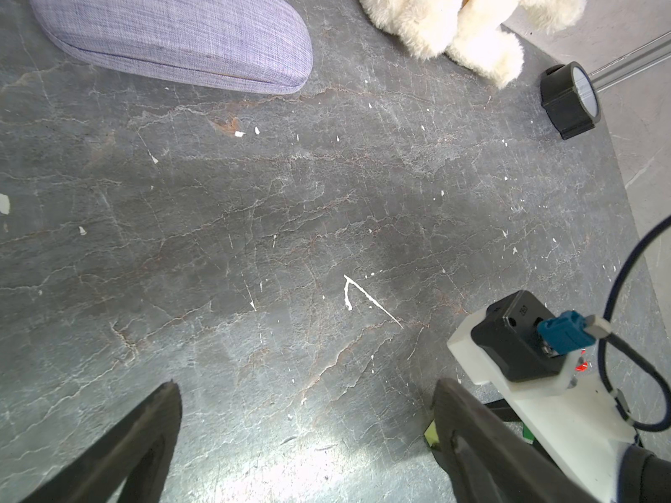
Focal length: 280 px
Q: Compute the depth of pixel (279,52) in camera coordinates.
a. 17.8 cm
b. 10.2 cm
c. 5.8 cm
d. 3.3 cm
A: a
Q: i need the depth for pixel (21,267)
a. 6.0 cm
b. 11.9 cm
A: b
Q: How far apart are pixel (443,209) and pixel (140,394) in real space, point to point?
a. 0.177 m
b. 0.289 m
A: b
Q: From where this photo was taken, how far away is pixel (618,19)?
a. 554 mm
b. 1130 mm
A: a
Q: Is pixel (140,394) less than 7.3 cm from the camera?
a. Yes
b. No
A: b
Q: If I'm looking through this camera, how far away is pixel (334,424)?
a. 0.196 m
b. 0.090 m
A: a
